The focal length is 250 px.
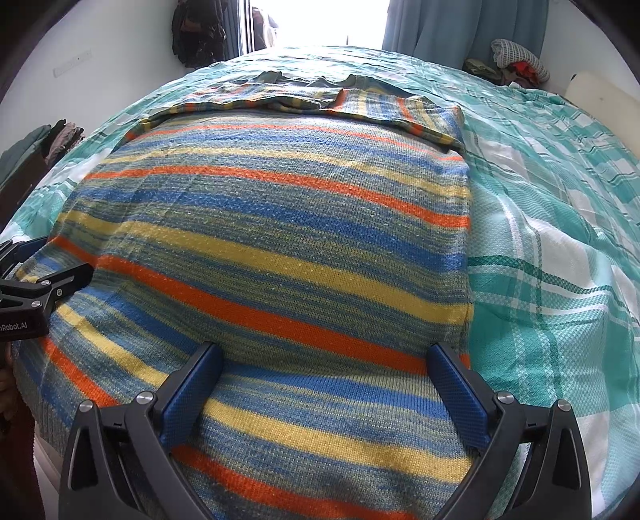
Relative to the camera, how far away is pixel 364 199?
126 millimetres

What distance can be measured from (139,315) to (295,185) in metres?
0.110

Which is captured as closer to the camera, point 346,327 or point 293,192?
point 346,327

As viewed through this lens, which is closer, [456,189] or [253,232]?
[253,232]

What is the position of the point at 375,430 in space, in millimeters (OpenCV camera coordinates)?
(18, 54, 72)

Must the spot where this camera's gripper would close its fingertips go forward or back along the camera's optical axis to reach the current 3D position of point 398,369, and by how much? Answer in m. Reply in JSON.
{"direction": "back", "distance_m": 0.032}

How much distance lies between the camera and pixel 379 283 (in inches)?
4.17

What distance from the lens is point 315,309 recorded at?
0.334 ft

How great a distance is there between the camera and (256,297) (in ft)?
0.342

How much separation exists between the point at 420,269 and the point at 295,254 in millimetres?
59

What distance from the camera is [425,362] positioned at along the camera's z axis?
0.325 ft

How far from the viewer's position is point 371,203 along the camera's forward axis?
12.5 centimetres

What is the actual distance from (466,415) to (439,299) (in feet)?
0.179

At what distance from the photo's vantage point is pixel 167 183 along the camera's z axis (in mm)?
135

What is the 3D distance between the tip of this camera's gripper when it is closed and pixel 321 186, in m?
0.085

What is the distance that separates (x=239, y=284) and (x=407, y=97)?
0.371m

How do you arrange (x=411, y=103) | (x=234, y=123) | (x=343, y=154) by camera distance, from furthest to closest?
(x=411, y=103) > (x=234, y=123) > (x=343, y=154)

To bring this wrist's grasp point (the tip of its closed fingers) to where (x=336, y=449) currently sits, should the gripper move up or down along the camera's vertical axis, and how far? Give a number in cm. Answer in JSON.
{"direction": "down", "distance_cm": 2.1}

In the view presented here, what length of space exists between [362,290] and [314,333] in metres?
0.027

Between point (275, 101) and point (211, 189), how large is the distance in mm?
175

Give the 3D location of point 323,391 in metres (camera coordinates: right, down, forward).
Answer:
(0.000, 0.045, 0.089)

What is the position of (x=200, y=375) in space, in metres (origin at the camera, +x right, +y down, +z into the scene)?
(-0.048, 0.039, 0.082)

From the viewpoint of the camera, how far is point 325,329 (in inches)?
3.93

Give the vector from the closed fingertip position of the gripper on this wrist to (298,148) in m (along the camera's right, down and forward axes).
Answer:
(-0.019, -0.126, 0.028)

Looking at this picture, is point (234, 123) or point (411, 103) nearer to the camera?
point (234, 123)

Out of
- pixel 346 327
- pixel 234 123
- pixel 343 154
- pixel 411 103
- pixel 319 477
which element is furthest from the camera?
pixel 411 103

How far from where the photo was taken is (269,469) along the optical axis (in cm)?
6.1
